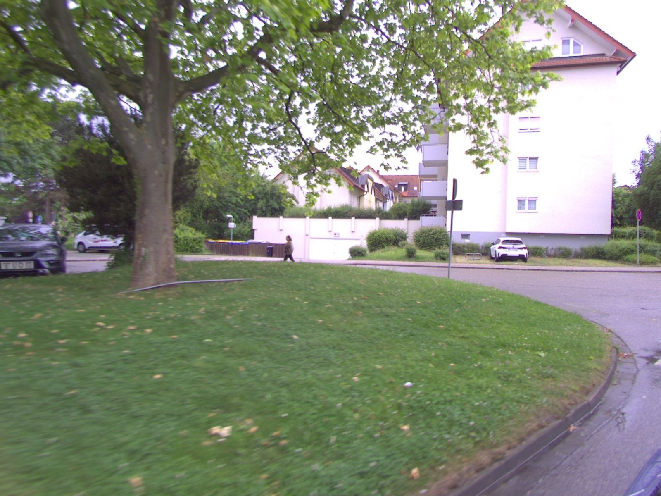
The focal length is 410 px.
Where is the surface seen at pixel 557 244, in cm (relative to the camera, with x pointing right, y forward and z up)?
(1620, 2866, 23)

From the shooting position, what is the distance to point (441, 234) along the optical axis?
28.6 metres

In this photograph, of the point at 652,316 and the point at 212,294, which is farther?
the point at 652,316

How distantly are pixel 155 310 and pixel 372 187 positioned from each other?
61.1 meters

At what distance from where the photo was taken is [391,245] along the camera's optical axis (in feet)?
108

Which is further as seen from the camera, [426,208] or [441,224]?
[426,208]

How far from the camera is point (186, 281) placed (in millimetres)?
7416

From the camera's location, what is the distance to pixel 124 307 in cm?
542

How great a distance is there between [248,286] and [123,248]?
79.5 feet

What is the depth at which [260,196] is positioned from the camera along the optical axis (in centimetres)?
4801

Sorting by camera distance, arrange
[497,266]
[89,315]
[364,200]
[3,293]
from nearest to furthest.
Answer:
[89,315]
[3,293]
[497,266]
[364,200]

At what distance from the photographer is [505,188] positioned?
29641 mm

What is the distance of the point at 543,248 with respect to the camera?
91.4 ft

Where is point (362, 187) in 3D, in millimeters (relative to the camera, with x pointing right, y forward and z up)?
(4662, 58275, 8326)

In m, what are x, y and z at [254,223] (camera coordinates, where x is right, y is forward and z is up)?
(-7.44, 40.72, 2.32)

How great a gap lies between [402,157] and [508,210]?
71.0 ft

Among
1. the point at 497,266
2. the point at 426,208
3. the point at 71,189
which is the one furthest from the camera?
the point at 426,208

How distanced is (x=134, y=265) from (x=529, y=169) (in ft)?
93.1

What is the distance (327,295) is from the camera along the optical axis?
6628 millimetres

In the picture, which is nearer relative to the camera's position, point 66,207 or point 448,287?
point 448,287

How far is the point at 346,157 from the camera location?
46.6 ft

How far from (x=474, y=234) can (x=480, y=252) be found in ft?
5.62

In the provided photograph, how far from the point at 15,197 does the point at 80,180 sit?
152 feet
